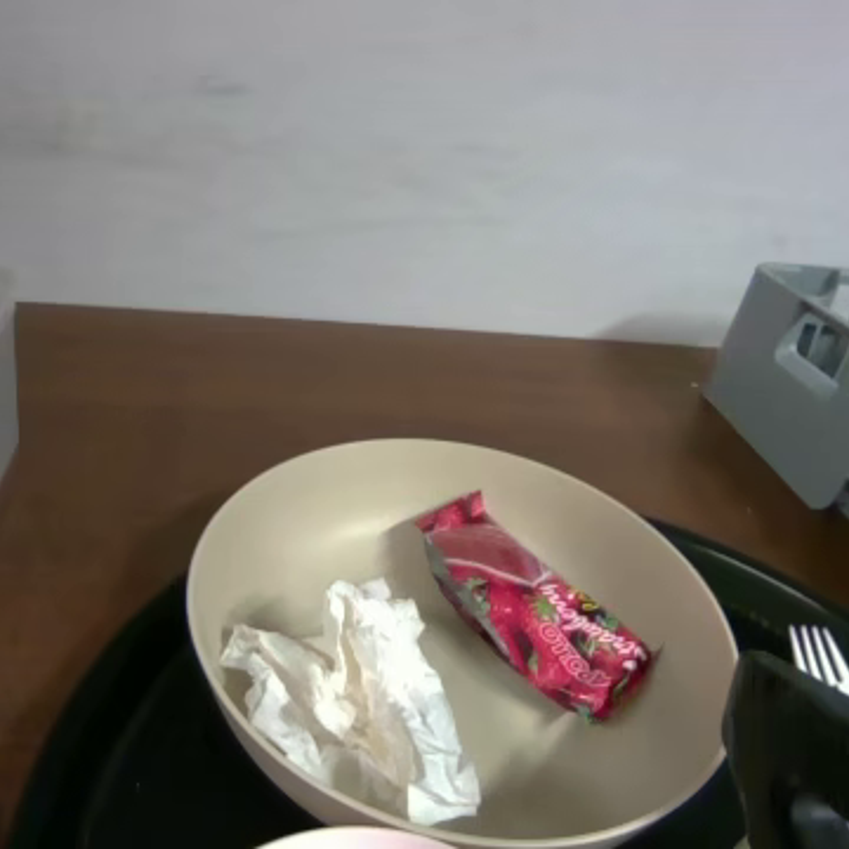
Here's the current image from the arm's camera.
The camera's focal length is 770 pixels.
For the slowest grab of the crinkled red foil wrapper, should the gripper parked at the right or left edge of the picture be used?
left
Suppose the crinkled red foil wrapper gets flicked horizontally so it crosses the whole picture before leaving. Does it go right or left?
left
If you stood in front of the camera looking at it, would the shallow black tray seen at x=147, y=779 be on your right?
yes
